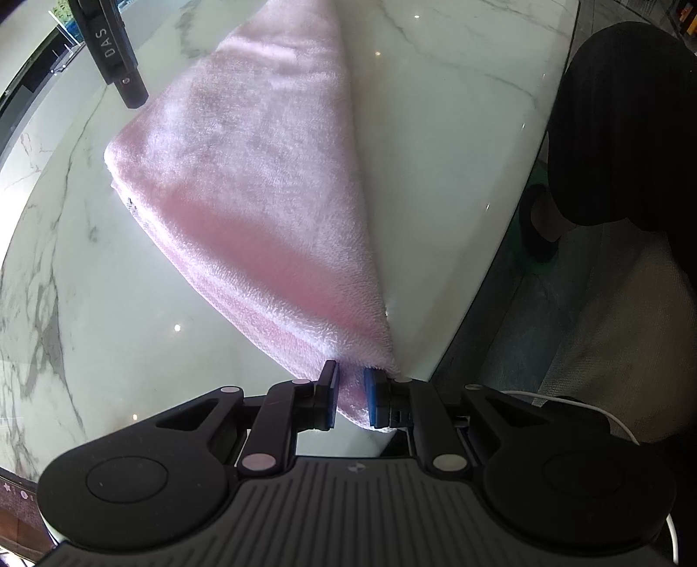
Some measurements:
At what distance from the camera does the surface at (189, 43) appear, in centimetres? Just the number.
27.0
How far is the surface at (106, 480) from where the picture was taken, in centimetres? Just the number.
4.2
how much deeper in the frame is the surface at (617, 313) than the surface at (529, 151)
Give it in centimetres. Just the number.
6.6
